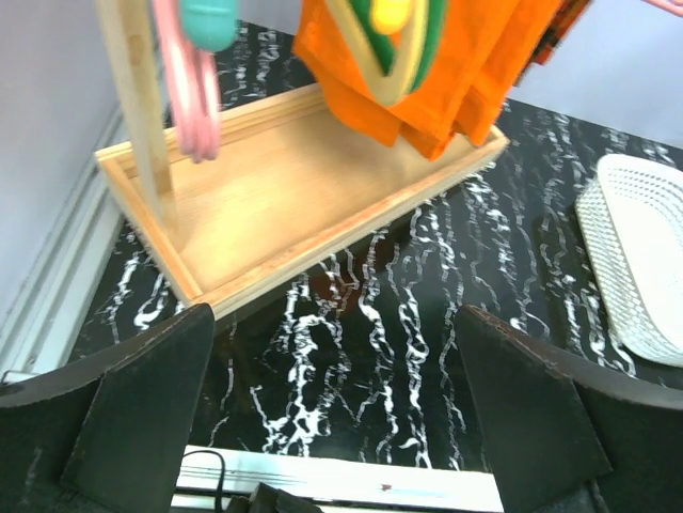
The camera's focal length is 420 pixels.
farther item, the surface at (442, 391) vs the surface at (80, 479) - The surface at (442, 391)
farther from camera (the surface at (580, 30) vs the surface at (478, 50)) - The surface at (580, 30)
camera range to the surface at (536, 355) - 3.7 inches
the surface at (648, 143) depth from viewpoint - 35.7 inches
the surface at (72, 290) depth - 17.9 inches
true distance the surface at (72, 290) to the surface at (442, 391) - 17.4 inches
